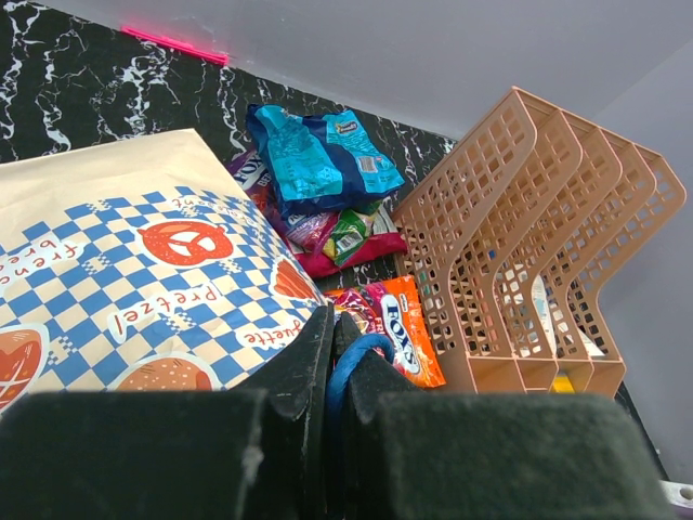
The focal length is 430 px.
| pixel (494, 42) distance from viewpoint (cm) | 75.7 |
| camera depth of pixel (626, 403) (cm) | 75.6 |
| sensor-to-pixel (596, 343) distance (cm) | 68.2 |
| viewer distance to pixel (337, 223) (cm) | 53.4 |
